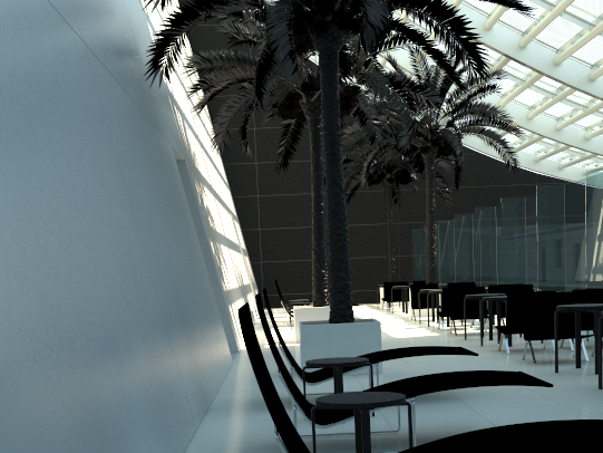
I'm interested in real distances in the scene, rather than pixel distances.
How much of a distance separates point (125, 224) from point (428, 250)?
18.9 metres

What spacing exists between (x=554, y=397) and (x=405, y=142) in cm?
1702

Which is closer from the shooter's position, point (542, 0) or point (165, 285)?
point (165, 285)

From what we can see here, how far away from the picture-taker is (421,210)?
37375 mm

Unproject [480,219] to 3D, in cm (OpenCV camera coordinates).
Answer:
(427, -15, 2344)

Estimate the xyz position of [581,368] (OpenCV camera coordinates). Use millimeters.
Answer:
(3353, 1685, 11480)

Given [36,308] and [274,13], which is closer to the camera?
[36,308]

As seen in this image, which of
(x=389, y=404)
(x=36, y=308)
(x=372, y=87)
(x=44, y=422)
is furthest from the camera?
(x=372, y=87)

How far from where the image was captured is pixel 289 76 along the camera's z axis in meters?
11.0

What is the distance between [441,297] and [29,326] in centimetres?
1607

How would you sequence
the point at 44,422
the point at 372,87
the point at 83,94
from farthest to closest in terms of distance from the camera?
the point at 372,87
the point at 83,94
the point at 44,422

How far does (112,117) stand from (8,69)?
354 cm

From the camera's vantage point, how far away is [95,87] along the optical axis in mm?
8123

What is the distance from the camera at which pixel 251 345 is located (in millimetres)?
4252

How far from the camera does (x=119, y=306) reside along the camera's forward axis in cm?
622

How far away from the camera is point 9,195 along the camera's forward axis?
4325 millimetres

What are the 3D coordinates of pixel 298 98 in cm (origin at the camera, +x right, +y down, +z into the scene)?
(-5, -222, 1799)

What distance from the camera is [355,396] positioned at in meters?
5.93

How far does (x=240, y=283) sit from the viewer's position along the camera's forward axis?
23756 millimetres

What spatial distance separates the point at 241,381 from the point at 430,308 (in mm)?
12622

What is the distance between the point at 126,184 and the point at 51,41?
1.81m

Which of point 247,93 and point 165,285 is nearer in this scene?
point 165,285

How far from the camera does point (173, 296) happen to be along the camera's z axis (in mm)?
9256
